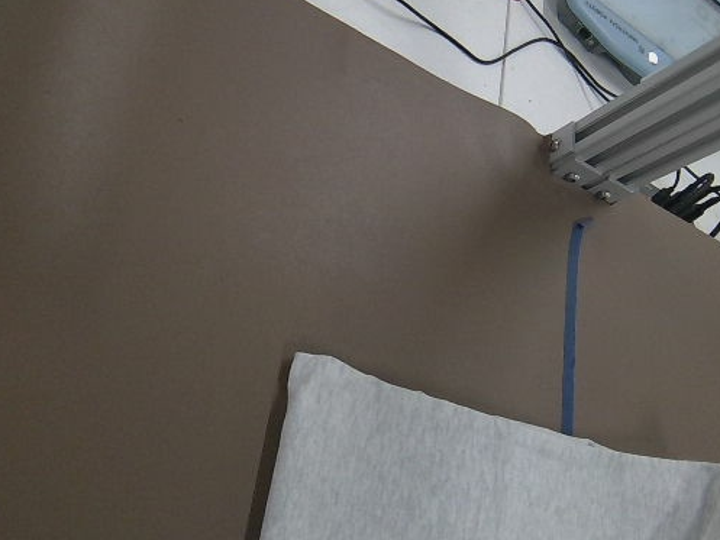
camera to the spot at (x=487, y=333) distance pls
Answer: 409 mm
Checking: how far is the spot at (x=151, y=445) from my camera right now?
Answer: 289 mm
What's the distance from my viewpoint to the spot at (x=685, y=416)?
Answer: 484 mm
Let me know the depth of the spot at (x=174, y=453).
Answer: 292 mm
